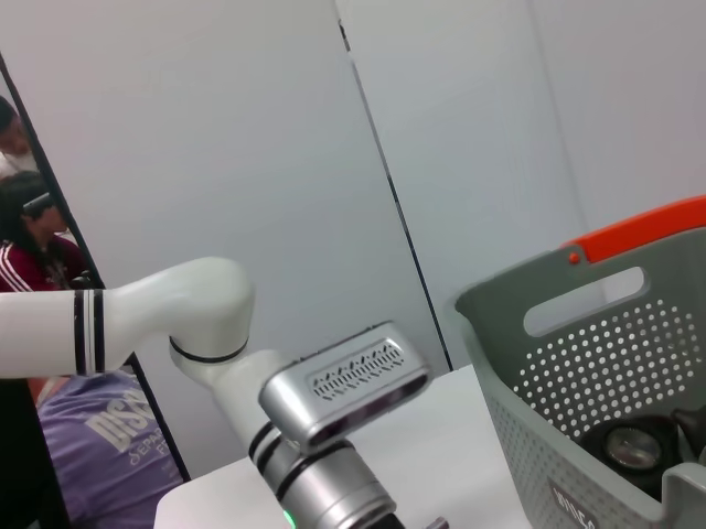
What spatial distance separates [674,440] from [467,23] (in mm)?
534

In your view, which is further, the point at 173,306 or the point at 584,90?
the point at 584,90

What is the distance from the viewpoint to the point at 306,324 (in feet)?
2.909

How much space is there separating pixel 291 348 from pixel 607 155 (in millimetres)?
460

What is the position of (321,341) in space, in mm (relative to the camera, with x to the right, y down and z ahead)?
(-51, 97, 895)

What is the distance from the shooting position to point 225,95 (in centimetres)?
80.7

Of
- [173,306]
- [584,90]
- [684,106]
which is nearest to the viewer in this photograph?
[173,306]

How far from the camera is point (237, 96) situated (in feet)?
2.653

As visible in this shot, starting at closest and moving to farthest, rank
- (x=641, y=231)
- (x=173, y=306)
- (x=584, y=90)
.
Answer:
(x=173, y=306), (x=641, y=231), (x=584, y=90)

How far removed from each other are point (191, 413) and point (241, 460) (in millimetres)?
103

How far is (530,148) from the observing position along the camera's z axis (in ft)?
2.825

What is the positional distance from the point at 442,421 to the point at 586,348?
0.734 feet

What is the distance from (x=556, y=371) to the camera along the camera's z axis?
0.563m

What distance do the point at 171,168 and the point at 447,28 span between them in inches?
14.79

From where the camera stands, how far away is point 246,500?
72.4 centimetres

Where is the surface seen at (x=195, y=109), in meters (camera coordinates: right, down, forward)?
(-0.197, -0.191, 0.807)

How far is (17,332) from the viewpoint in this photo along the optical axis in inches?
17.10

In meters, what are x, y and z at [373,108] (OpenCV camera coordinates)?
(0.017, -0.199, 0.831)

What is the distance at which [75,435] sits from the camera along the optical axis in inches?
48.48

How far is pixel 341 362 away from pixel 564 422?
25.6cm

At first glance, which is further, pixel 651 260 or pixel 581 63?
pixel 581 63

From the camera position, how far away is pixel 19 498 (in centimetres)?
86.4

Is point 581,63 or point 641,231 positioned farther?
point 581,63
